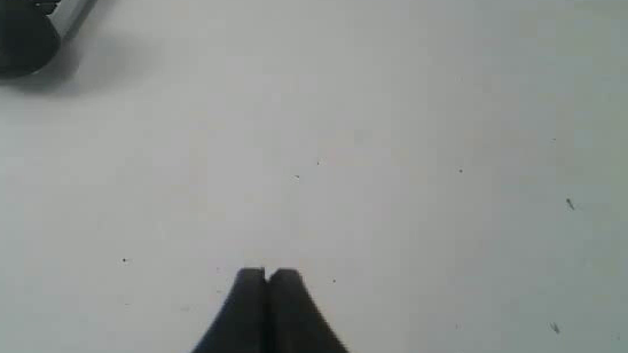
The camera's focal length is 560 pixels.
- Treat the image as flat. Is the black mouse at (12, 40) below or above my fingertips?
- Above
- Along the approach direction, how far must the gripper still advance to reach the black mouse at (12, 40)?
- 290 mm
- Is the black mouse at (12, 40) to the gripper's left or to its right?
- Left
